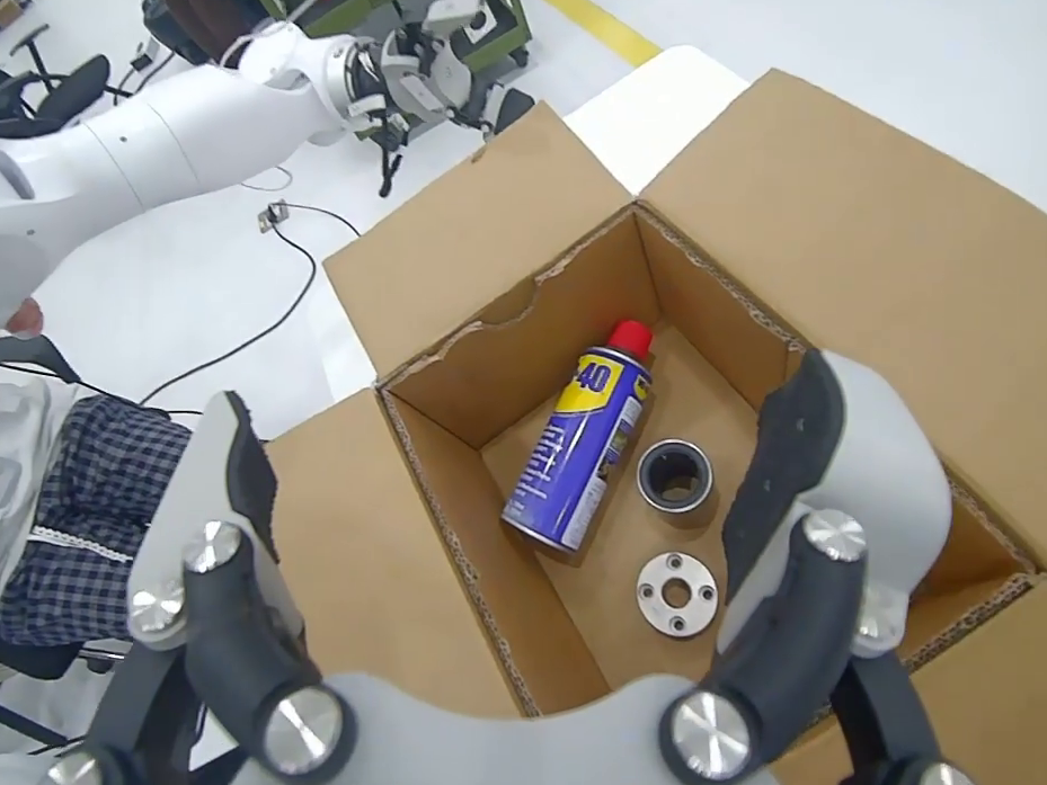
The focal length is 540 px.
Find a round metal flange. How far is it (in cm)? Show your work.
Position in the image: (685, 621)
Endpoints: (658, 556), (696, 633)
Size in pixels = √((696 − 658)² + (633 − 556)²) = 86 px
True size ≈ 5.9 cm
Depth = focal length × true size / size in pixels = 540 × 5.9 / 86 = 37.0 cm
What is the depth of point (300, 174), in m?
1.94
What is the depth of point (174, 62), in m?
2.65
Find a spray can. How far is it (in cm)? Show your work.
Position in the image: (560, 489)
Endpoints: (536, 539), (638, 322)
Size in pixels = √((638 − 536)² + (539 − 322)²) = 240 px
True size ≈ 19.0 cm
Depth = focal length × true size / size in pixels = 540 × 19.0 / 240 = 42.8 cm
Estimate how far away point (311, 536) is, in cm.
34.1
